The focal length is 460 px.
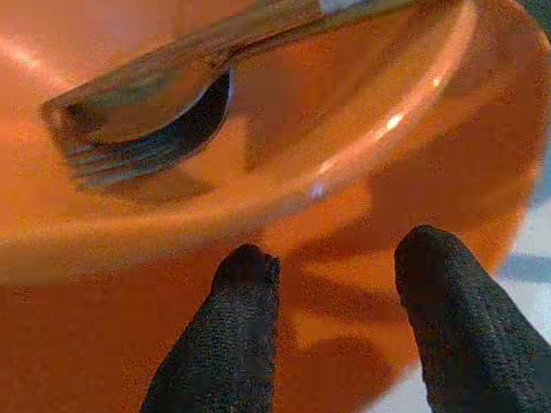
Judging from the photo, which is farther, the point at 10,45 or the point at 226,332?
the point at 10,45

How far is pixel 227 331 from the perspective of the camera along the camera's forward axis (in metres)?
0.069

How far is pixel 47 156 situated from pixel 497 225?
5.30 inches

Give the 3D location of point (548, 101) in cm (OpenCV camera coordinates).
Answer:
(8.9, -3.4, 14.3)

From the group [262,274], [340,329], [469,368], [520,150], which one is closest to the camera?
[469,368]

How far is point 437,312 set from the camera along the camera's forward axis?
0.243ft

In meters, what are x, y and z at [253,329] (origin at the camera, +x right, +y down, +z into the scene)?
(-0.004, 0.020, 0.071)

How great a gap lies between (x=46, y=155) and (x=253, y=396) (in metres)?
0.109

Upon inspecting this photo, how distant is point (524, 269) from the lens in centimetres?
12.6

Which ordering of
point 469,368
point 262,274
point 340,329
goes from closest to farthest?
point 469,368
point 262,274
point 340,329

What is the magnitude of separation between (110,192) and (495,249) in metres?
0.111

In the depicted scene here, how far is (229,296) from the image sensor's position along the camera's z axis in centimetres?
7.7

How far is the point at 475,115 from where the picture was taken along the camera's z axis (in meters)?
0.150

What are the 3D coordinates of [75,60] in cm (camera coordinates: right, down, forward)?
(-6.7, -4.9, 16.0)

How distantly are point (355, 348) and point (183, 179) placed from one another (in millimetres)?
69

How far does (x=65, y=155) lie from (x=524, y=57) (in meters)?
0.155

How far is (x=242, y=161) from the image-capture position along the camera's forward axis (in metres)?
0.140

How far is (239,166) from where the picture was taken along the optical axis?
0.139 metres

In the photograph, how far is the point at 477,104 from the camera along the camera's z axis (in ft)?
0.497

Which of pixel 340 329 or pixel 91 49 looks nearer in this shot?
pixel 340 329

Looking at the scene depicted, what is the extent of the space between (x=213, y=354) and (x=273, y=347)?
16mm

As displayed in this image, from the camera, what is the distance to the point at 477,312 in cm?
6.5
